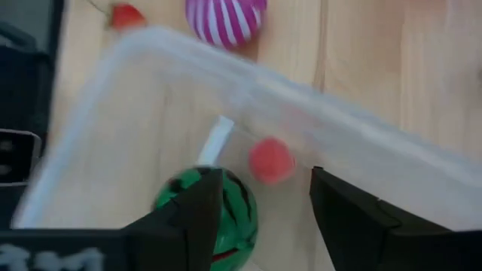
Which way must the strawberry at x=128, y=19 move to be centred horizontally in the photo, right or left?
right

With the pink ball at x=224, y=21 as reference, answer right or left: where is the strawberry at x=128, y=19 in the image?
left

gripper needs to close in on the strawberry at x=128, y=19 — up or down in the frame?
up

